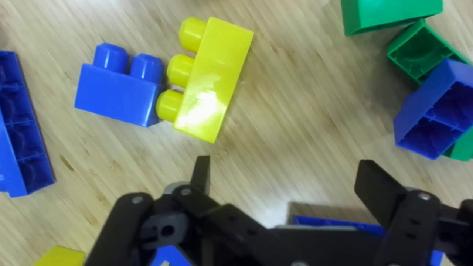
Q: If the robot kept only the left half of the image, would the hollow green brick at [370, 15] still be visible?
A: No.
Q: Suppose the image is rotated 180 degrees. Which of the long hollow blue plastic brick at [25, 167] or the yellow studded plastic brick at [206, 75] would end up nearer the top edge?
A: The long hollow blue plastic brick.
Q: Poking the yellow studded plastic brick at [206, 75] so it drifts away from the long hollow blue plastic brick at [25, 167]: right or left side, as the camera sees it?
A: Left.
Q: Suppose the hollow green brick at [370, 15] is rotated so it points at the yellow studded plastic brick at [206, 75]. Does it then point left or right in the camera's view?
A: Left.
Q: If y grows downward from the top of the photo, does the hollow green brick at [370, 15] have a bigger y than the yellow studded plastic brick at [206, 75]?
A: No.
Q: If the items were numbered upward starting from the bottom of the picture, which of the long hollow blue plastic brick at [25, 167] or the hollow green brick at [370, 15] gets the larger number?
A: The hollow green brick.
